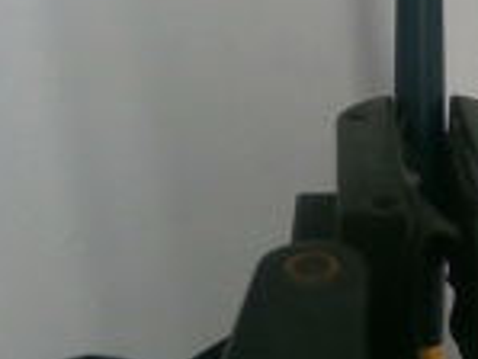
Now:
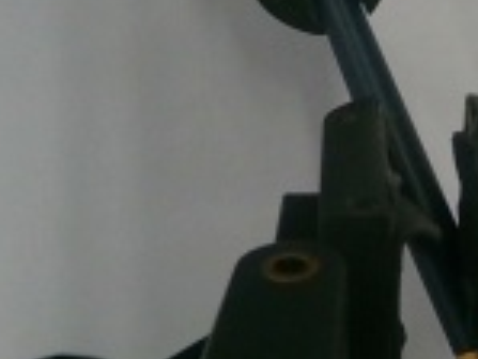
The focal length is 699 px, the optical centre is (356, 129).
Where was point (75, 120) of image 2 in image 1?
out of view
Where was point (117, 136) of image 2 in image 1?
out of view
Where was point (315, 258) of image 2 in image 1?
on the gripper
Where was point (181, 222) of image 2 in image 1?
out of view
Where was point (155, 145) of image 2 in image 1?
out of view
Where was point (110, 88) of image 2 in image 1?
out of view
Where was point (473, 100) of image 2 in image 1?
on the gripper
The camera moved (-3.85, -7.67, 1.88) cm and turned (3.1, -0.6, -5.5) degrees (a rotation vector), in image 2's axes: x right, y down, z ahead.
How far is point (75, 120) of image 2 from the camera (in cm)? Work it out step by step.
Same point in image 1: out of view, so can't triangulate
Depth ≈ 16.3 cm
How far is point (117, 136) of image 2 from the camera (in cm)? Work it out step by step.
Same point in image 1: out of view, so can't triangulate
Depth ≈ 16.1 cm
